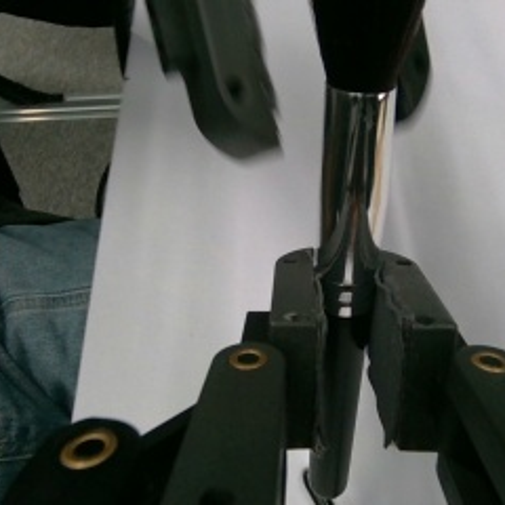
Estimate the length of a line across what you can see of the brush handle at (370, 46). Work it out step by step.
Physical size ~ 1.4 cm
Endpoints: (320, 46), (409, 46)
Size in pixels = 409 - 320 = 89 px
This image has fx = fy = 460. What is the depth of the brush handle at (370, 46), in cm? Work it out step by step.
Depth = focal length * physical size / size in pixels = 460 * 1.4 / 89 = 7.2 cm
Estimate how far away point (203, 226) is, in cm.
21.9
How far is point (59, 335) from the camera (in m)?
0.298
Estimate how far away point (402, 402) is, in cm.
7.5
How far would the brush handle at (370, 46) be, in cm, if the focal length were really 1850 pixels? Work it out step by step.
Depth = focal length * physical size / size in pixels = 1850 * 1.4 / 89 = 29.1 cm
